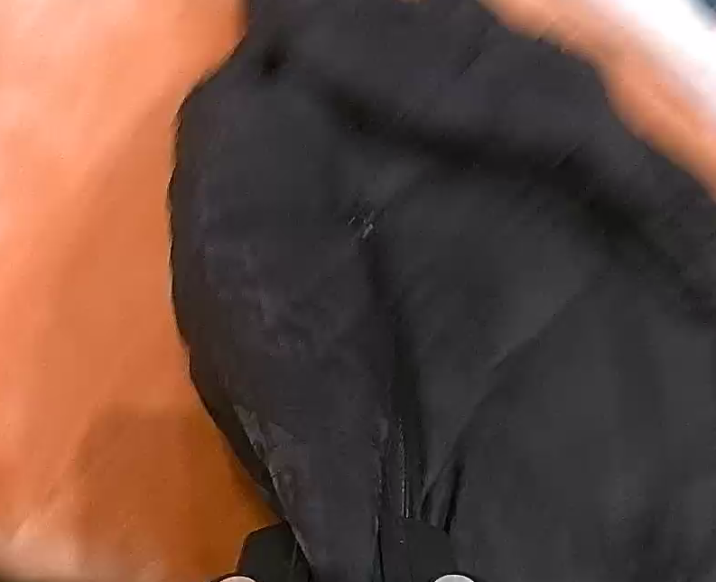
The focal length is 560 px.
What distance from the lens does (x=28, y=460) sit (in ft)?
0.566

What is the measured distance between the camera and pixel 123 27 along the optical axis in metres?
0.325

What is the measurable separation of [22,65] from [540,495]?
35.6 cm

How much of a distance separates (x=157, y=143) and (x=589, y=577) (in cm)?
30.0

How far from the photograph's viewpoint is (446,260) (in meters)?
0.257

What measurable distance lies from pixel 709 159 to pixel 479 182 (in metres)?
0.791

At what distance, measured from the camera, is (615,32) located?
93.7 cm

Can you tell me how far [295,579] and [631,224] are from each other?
1.095 ft

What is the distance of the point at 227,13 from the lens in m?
0.383

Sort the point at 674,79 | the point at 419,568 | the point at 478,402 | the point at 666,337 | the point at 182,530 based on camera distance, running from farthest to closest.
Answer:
the point at 674,79, the point at 666,337, the point at 478,402, the point at 182,530, the point at 419,568

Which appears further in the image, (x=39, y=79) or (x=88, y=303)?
(x=39, y=79)

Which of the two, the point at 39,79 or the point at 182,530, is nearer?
the point at 182,530

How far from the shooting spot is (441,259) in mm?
257

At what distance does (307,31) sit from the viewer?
29.1 cm

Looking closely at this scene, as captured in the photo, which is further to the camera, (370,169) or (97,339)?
(370,169)

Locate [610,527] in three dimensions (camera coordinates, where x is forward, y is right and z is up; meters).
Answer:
(0.224, 0.118, -0.106)

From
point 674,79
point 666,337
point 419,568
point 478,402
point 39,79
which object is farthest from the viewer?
point 674,79

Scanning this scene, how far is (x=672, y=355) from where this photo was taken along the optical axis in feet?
1.029

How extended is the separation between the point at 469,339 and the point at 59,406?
0.171 m

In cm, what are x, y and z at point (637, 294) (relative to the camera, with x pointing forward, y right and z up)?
(32.5, 17.7, 0.1)

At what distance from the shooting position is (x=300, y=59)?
0.278 m

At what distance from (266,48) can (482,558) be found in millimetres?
267

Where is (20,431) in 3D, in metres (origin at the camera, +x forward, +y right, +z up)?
(0.177, -0.125, -0.050)
